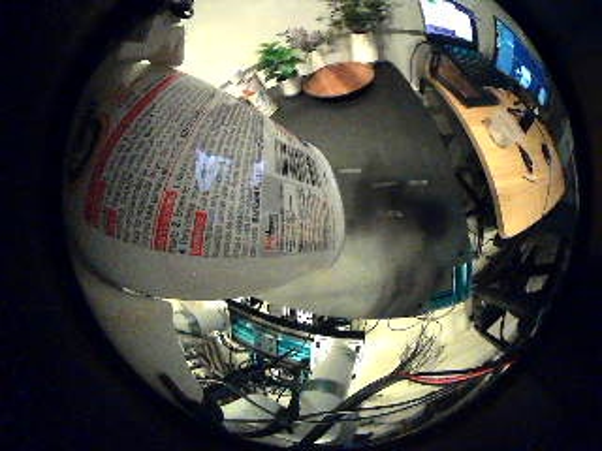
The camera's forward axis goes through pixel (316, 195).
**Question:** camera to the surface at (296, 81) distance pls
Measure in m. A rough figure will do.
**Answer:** 0.45m

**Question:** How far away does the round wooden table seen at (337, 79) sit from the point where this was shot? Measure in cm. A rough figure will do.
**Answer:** 42cm

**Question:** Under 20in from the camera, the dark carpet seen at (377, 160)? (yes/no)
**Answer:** Yes

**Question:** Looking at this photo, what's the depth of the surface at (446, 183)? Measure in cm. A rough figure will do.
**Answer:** 25cm

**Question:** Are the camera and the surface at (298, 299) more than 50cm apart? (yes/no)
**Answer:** No

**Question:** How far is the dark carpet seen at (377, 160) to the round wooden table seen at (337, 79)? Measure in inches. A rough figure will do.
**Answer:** 14in

